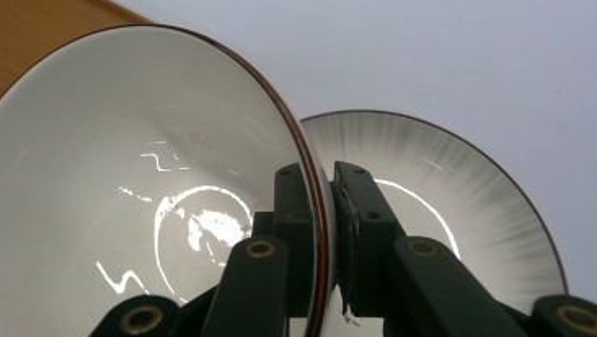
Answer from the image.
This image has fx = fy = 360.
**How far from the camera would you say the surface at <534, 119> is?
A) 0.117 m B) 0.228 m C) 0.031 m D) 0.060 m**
B

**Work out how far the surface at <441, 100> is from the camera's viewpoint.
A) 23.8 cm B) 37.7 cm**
A

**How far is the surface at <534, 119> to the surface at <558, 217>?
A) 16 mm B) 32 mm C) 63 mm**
C

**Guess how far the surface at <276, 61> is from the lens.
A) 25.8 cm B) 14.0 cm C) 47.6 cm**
A

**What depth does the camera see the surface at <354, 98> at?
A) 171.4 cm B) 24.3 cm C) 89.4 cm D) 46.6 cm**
B

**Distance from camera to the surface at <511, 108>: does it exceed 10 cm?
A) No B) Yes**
B

